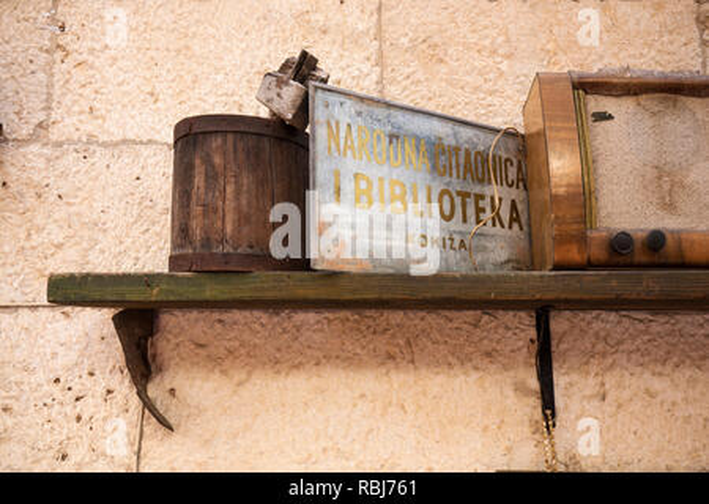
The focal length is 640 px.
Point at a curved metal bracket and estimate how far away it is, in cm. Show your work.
Position in the image: (137, 353)
Opposite edges: (129, 309), (163, 426)
Size in pixels = √((163 − 129)² + (426 − 309)²) = 122 px
Real size ≈ 25.6 cm
Depth = focal length × real size / size in pixels = 640 × 25.6 / 122 = 134.3 cm
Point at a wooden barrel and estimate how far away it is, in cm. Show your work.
Position in the image: (233, 191)
Opposite edges: (211, 270), (256, 117)
Size in pixels = √((256 − 211)² + (270 − 117)²) = 159 px
Real size ≈ 28.4 cm
Depth = focal length × real size / size in pixels = 640 × 28.4 / 159 = 114.3 cm
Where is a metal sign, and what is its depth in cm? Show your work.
Position in the image: (410, 189)
Opposite edges: (311, 156), (528, 229)
Size in pixels = √((528 − 311)² + (229 − 156)²) = 229 px
Real size ≈ 41.8 cm
Depth = focal length × real size / size in pixels = 640 × 41.8 / 229 = 116.8 cm
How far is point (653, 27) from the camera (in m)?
1.534
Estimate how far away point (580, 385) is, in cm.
139.9
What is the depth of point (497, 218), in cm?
123.8
